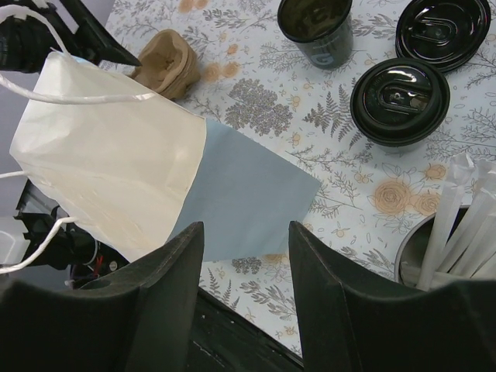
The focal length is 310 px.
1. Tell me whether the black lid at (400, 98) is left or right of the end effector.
right
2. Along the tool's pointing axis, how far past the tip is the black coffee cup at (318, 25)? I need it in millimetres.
approx. 376 mm
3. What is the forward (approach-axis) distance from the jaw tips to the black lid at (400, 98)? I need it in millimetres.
approx. 171 mm
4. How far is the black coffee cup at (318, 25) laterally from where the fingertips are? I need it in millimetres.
99 mm to the right
